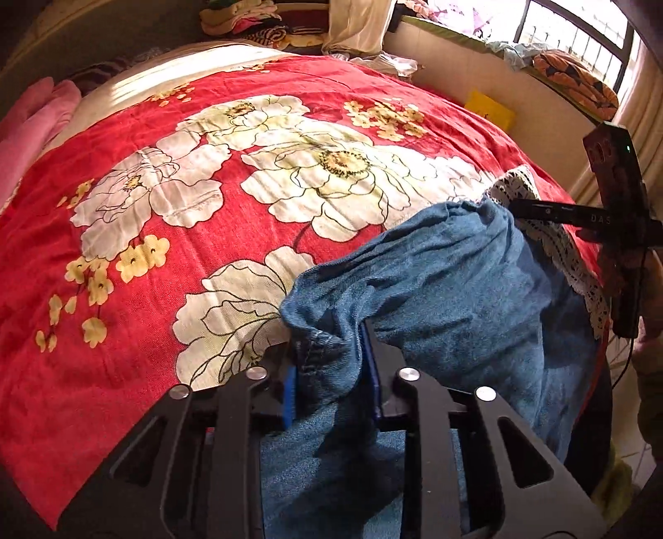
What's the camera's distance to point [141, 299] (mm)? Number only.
122

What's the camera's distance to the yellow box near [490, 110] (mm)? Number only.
960

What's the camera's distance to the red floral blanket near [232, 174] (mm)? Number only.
184

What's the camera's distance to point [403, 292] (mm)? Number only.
125

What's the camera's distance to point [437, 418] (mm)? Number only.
56

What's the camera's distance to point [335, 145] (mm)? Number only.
224

